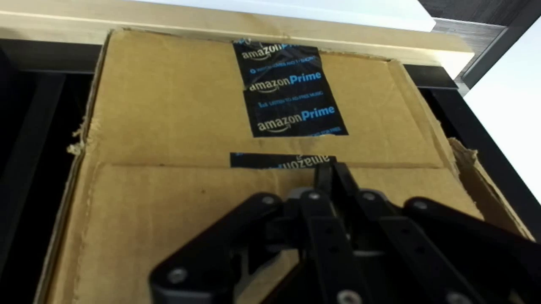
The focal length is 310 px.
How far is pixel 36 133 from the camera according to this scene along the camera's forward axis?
0.203 meters

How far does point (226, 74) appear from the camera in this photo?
226 mm

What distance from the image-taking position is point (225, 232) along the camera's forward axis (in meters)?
0.102

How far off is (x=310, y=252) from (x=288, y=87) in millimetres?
156

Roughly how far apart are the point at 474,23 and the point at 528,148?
25.60 inches

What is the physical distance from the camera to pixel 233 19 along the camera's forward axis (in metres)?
0.267

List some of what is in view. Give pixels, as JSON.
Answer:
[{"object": "shorter strip", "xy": [271, 161]}]

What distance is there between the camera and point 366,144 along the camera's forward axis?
0.685 ft

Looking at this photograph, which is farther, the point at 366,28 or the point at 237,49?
the point at 366,28

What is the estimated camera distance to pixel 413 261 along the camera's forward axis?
0.085m

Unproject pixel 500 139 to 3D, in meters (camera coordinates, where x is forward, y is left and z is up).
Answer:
(1.610, -1.179, 0.072)

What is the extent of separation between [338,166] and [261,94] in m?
0.086

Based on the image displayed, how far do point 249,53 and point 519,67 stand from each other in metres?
1.798

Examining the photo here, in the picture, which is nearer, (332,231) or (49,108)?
(332,231)

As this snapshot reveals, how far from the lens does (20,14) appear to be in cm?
22.8

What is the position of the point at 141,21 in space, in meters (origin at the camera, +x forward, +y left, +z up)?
(0.244, 0.103, 0.104)

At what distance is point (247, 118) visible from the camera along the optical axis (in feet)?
0.667
